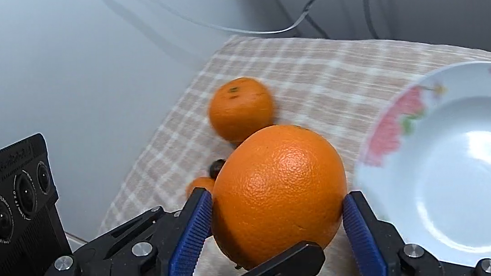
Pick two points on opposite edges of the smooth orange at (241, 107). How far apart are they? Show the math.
True size ~ 7.1 cm
Edges: (212, 125), (269, 91)
Apparent size = sqrt((269 - 212)**2 + (125 - 91)**2) = 66 px
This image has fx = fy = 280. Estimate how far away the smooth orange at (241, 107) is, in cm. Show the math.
Distance = focal length * true size / apparent size = 280 * 7.1 / 66 = 30.1 cm
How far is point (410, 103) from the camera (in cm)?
19.8
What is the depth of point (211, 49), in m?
0.502
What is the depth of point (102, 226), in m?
0.383
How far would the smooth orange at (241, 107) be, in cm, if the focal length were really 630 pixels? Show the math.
Distance = focal length * true size / apparent size = 630 * 7.1 / 66 = 67.8 cm
